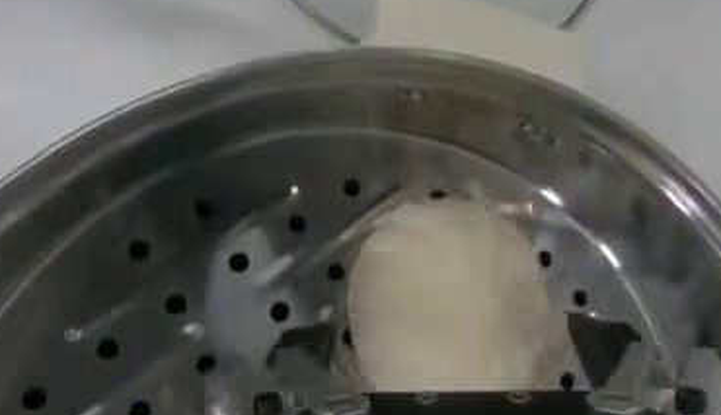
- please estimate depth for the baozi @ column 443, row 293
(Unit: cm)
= 24.9
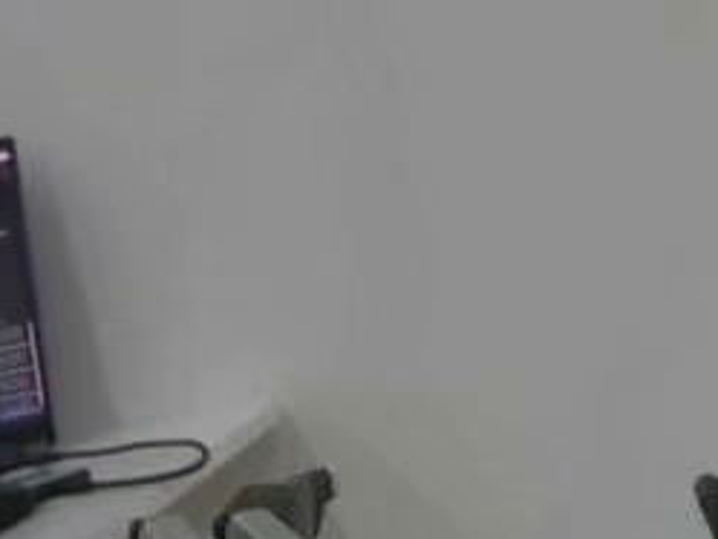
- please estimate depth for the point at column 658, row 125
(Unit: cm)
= 66.5
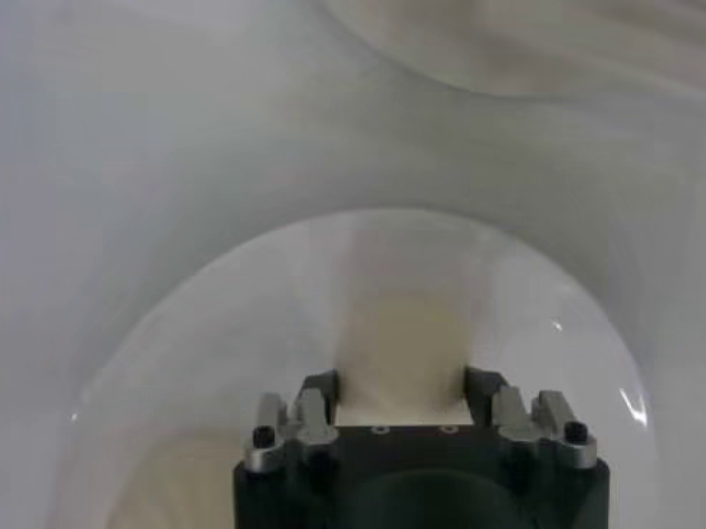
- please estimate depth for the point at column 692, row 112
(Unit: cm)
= 28.2
